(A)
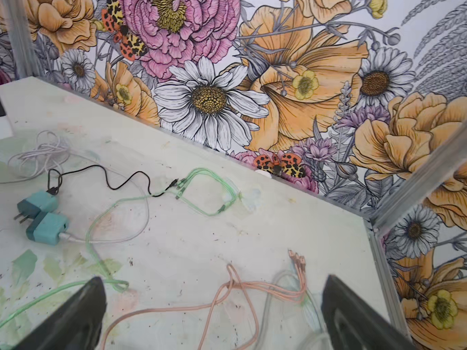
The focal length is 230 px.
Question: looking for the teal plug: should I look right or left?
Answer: left

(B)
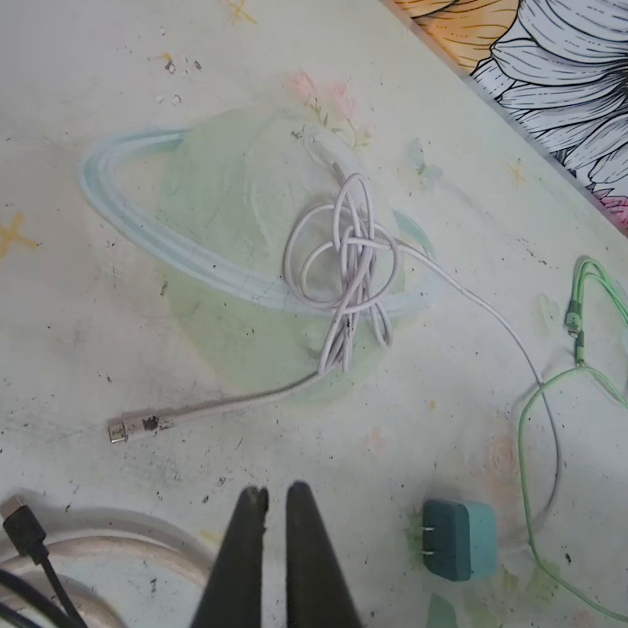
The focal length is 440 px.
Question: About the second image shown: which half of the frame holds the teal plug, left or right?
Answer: right

